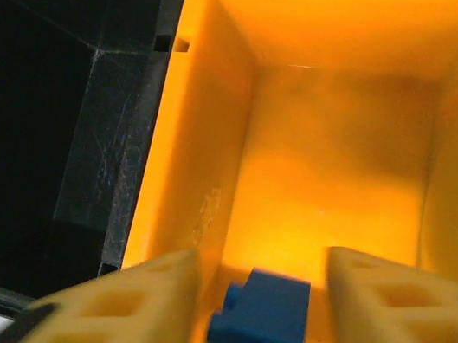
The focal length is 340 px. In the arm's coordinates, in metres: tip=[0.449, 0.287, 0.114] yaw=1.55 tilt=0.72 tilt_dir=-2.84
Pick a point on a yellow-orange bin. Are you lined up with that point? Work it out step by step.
Yellow-orange bin: at (345, 106)
Going straight down, the gripper lands at: (306, 240)
Gap right in the image ~ 0.026 m
Gap up in the image ~ 0.071 m
Image right, in the arm's axes = (cos(yaw), sin(yaw)) = (cos(1.55), sin(1.55)) = (0.021, 1.000)
Image up, in the arm's axes = (-sin(yaw), cos(yaw)) = (-1.000, 0.021)
Move = gap right * image right + gap up * image up = 0.026 * (0.021, 1.000) + 0.071 * (-1.000, 0.021) = (-0.070, 0.027) m
Goal = tip + move = (0.449, 0.287) + (-0.070, 0.027) = (0.379, 0.314) m
Distance to move = sqrt((-0.070)**2 + 0.027**2) = 0.075 m
Lined up (within 0.02 m)? 0.075 >= 0.02, so no
